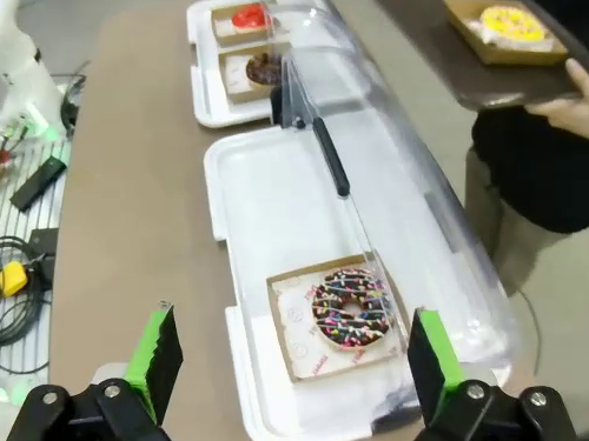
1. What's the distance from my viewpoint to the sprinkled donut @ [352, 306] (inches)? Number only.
18.4
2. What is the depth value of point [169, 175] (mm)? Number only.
645
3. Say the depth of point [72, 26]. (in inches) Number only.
105.7
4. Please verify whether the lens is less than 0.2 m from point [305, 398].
no
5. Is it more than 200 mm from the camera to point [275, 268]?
yes
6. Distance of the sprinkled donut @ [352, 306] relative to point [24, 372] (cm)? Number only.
58.4
